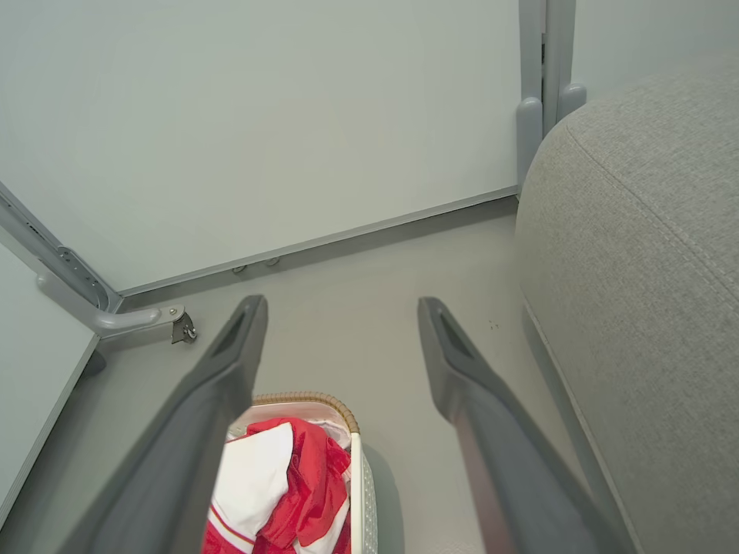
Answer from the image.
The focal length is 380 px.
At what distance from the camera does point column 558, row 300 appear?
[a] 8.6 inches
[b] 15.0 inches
b
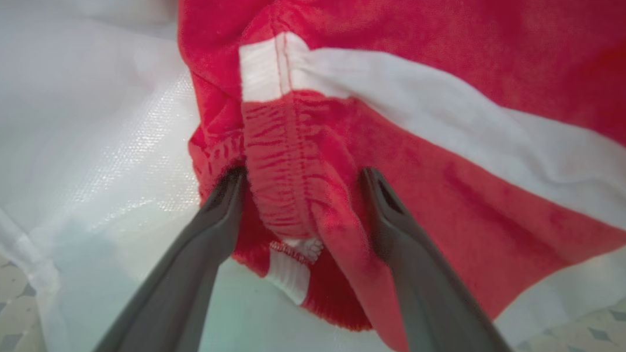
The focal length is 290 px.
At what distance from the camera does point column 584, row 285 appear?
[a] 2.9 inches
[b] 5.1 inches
b
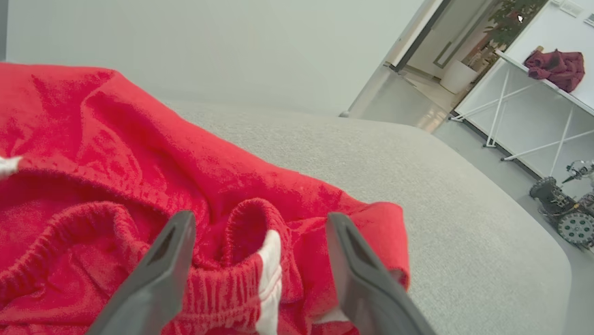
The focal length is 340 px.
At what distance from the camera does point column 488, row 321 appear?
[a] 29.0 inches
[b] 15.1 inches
b
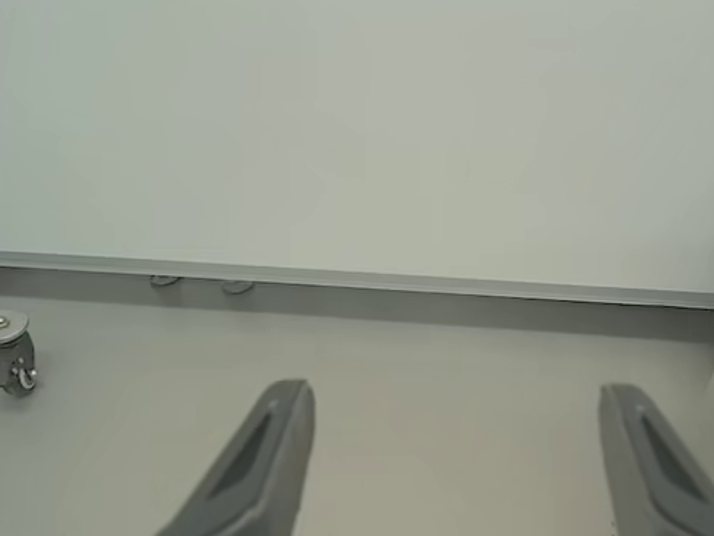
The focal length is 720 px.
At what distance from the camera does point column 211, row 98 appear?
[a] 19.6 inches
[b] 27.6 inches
b
